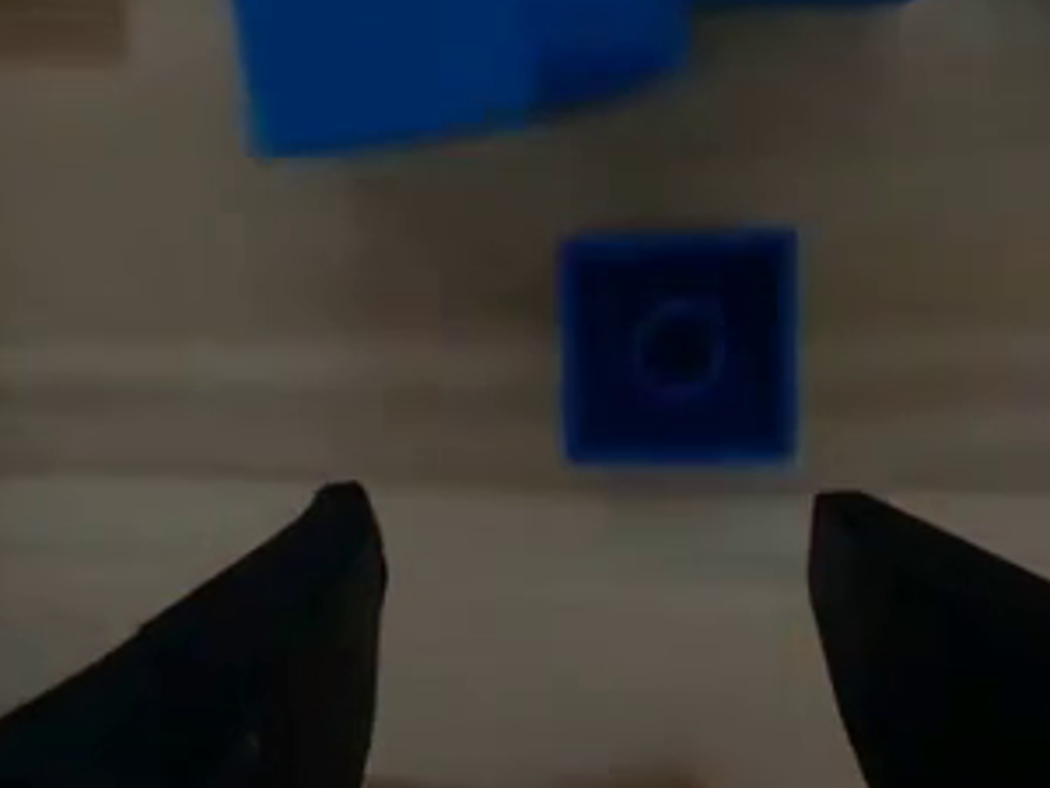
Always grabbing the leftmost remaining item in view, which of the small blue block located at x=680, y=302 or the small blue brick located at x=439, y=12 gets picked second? the small blue block
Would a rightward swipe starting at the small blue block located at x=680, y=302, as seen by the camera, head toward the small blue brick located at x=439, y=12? no
